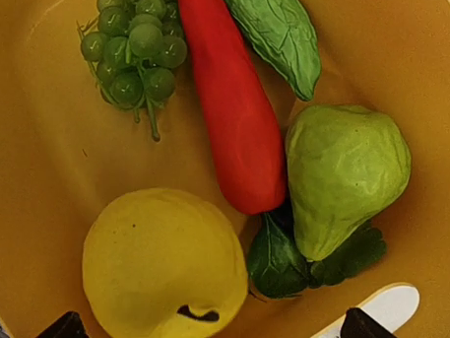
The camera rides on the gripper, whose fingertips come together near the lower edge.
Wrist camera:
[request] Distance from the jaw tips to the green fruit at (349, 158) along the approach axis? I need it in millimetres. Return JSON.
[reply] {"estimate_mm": 68}
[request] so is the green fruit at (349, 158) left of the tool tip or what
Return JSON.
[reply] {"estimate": false}
